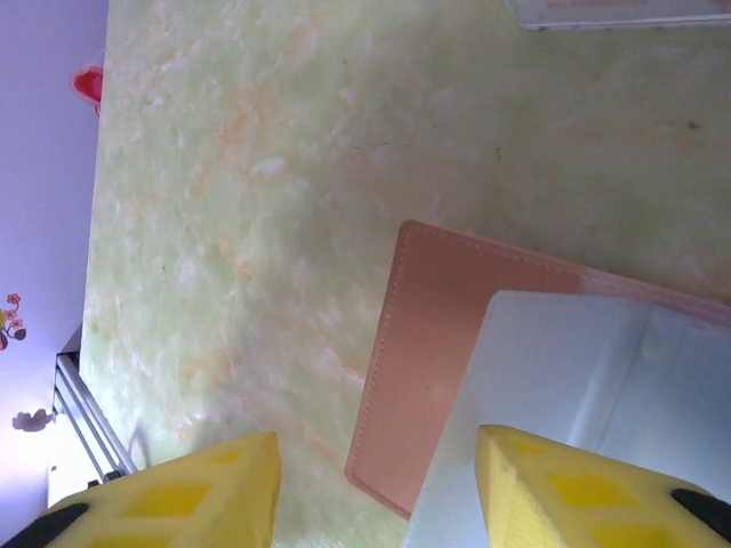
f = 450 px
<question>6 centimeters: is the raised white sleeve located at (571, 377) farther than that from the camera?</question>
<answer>yes</answer>
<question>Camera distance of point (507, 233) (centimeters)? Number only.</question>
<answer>14.5</answer>
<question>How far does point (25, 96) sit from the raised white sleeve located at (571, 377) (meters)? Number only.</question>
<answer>0.565</answer>
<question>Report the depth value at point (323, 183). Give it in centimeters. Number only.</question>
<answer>20.6</answer>
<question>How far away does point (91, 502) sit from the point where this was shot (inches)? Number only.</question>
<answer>2.5</answer>
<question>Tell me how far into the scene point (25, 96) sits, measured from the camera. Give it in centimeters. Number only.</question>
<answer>45.0</answer>
